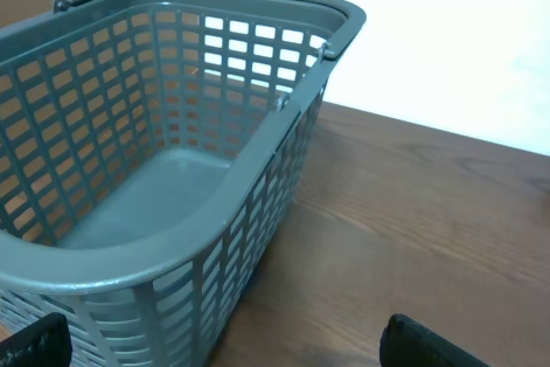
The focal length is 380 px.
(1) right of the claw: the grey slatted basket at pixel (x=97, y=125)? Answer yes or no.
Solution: no
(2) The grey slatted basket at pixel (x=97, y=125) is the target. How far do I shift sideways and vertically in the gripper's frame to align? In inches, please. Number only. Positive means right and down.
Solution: [-6.4, 2.3]
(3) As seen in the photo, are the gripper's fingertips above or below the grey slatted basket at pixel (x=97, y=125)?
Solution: below
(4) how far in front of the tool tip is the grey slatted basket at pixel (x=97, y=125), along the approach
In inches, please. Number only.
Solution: 16.2
